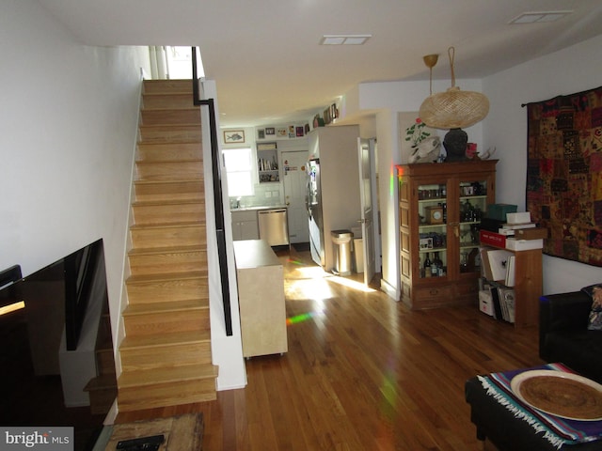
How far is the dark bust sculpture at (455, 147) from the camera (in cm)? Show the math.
Endpoints: (455, 128), (455, 161)
Real span ≈ 34.9 cm
Span in the image = 161 - 128 = 33 px
Focal length ≈ 410 px
Distance = focal length · real span / span in the image = 410 · 34.9 / 33 = 433.6 cm
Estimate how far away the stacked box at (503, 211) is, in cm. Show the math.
Endpoints: (487, 209), (516, 212)
Real span ≈ 30.4 cm
Span in the image = √((516 - 487)² + (212 - 209)²) = 29 px
Distance = focal length · real span / span in the image = 410 · 30.4 / 29 = 429.8 cm
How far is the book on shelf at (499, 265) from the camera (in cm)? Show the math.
Endpoints: (499, 249), (499, 281)
Real span ≈ 31.1 cm
Span in the image = 281 - 249 = 32 px
Distance = focal length · real span / span in the image = 410 · 31.1 / 32 = 398.5 cm
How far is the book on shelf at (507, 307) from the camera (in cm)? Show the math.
Endpoints: (505, 287), (510, 323)
Real span ≈ 34.7 cm
Span in the image = √((510 - 505)² + (323 - 287)²) = 36 px
Distance = focal length · real span / span in the image = 410 · 34.7 / 36 = 395.2 cm
